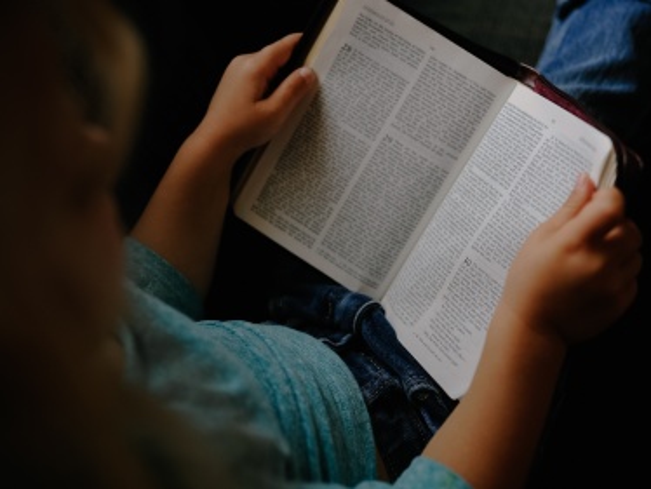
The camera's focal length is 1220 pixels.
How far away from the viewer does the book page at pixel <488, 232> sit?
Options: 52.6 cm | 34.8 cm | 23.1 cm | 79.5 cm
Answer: 79.5 cm
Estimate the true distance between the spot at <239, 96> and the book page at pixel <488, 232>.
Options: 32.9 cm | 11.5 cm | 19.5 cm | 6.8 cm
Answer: 19.5 cm
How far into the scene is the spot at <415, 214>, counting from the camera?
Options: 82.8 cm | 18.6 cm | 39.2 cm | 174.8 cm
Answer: 82.8 cm
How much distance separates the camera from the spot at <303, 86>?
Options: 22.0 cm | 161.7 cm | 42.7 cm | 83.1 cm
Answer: 83.1 cm
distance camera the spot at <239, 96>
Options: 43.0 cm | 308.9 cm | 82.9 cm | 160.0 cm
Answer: 82.9 cm
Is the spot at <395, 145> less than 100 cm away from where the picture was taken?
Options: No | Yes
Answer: Yes
